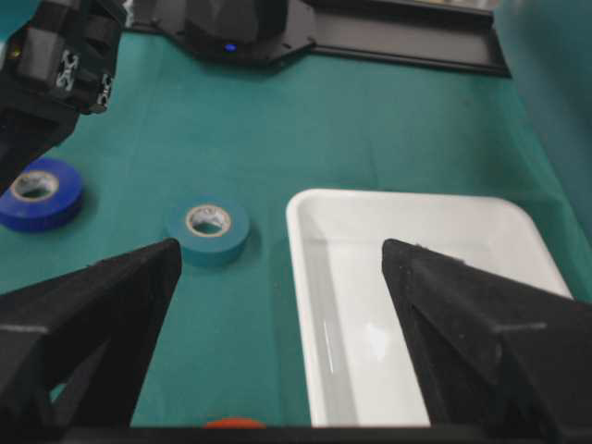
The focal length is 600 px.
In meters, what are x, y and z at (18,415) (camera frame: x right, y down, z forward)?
(-0.036, 0.025, 0.080)

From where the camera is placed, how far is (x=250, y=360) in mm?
431

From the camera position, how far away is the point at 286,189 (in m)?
0.560

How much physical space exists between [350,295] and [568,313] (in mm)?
394

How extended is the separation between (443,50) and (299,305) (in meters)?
0.503

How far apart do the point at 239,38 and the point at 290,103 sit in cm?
9.9

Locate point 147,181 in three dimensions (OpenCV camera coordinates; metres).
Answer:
(-0.129, -0.044, 0.538)

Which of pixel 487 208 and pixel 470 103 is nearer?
pixel 487 208

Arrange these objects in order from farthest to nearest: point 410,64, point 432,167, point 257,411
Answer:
point 410,64 → point 432,167 → point 257,411

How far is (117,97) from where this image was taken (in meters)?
0.615

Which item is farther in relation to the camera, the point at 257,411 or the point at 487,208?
the point at 487,208

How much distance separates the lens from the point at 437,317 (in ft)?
0.372

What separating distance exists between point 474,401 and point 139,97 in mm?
567

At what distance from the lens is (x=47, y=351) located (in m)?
0.087

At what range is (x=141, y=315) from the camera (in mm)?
131

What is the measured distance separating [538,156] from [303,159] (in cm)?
27.0

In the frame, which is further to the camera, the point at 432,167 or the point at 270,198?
the point at 432,167

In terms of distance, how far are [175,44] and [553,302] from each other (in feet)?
2.193

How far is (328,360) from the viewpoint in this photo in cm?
44.0

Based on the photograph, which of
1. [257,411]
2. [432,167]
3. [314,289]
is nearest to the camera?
[257,411]

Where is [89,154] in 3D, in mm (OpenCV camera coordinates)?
(-186, -70, 551)

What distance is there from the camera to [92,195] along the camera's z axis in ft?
1.693

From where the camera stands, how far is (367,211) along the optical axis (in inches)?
20.25
